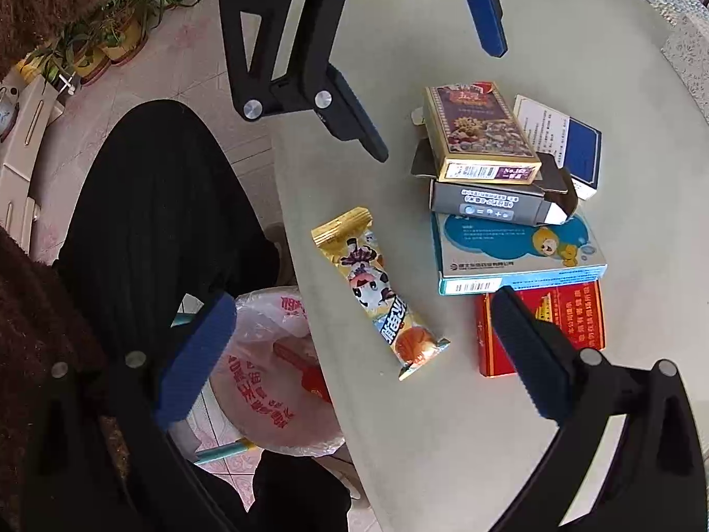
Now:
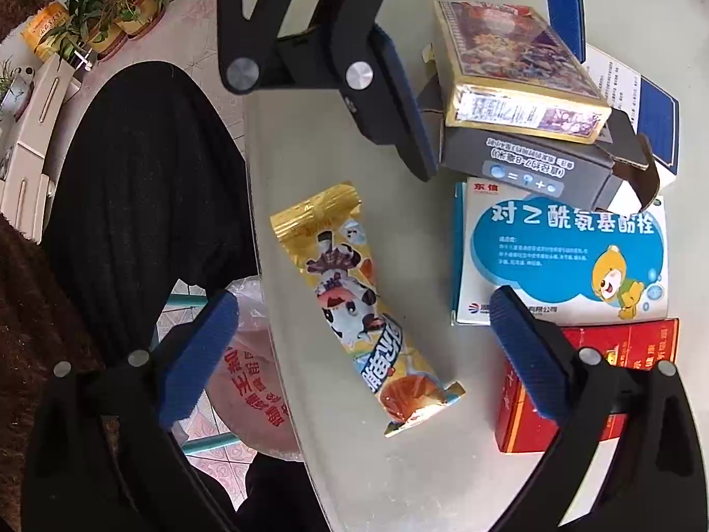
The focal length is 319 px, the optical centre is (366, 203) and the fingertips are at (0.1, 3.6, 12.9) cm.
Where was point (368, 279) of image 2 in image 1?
[382, 266]
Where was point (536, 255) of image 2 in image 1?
[488, 233]
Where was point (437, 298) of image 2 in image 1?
[427, 275]
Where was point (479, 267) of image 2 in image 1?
[451, 242]
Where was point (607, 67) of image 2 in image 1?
[542, 116]
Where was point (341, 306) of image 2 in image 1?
[366, 285]
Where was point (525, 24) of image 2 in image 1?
[487, 102]
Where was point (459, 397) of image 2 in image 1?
[448, 344]
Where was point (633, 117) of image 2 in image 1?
[561, 152]
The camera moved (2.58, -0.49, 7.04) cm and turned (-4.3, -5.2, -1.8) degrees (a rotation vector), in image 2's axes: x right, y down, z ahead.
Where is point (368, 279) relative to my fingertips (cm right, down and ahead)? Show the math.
Match in image 1: (382, 266)
Lens distortion: small
Without the rotation = (382, 266) rotated by (4.3, 5.2, 1.8) degrees = (409, 243)
Parallax in x = 409 − 368 = 41 px
Pixels from centre = 409 − 366 = 43 px
Depth = (focal length × move right − pixels from centre × move ahead) ÷ parallax = (319 × 2.58 − 43 × 7.04) ÷ 41 = (823.02 − 302.72) ÷ 41 = 520.3 ÷ 41 = 12.7 cm
Right of the camera = (x − centre x) × depth ÷ focal length = (368 − 366) × 12.7 ÷ 319 = 0.1 cm
Down from the camera = (y − centre y) × depth ÷ focal length = (279 − 203) × 12.7 ÷ 319 = 3.0 cm
Offset = (right, down, depth) − fingertips = (0.1, 3.0, 12.7) − (0.1, 3.6, 12.9) = (0.0, -0.6, -0.2) cm
Between the fingers? yes
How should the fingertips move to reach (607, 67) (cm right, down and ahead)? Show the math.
Match in image 1: (542, 116)
Lens distortion: too large to triangulate
Estimated depth ≈ 13.4 cm
Right of the camera ≈ 14.2 cm
Down from the camera ≈ -8.0 cm
Offset = (right, down, depth) − fingertips = (14.2, -8.0, 13.4) − (0.1, 3.6, 12.9) = (14.1, -11.6, 0.5) cm
Between the fingers? no
